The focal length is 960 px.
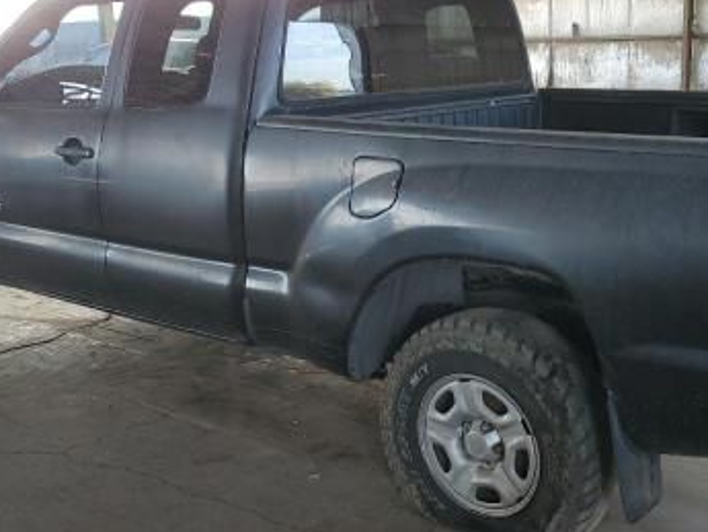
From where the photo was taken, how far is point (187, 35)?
3.53 meters

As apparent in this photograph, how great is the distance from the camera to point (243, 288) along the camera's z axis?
331 cm

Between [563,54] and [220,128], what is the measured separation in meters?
14.0

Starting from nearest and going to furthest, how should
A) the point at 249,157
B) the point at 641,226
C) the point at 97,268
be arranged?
the point at 641,226, the point at 249,157, the point at 97,268

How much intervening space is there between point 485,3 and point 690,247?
215 centimetres

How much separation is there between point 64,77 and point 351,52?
1.32m

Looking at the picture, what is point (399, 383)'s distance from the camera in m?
2.95

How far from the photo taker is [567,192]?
242 cm

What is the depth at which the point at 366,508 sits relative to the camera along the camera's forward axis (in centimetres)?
323

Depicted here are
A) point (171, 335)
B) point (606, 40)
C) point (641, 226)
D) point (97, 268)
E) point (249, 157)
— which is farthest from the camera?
point (606, 40)

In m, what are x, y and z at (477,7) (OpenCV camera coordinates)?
(0.52, -1.09, 4.02)

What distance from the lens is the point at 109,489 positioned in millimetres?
3450

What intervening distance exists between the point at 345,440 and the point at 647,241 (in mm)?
1818

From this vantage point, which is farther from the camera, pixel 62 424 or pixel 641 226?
pixel 62 424

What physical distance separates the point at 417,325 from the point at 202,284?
0.83 metres

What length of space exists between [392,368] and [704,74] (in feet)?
42.6

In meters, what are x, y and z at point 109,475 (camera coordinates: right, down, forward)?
(-0.87, 0.75, 3.56)

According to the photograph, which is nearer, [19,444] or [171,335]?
[19,444]

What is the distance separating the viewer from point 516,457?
278 centimetres

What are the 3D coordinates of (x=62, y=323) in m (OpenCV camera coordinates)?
(-1.58, 0.31, 5.43)

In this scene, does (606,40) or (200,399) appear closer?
(200,399)

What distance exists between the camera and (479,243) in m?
2.60

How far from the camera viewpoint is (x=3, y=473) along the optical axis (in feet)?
11.9
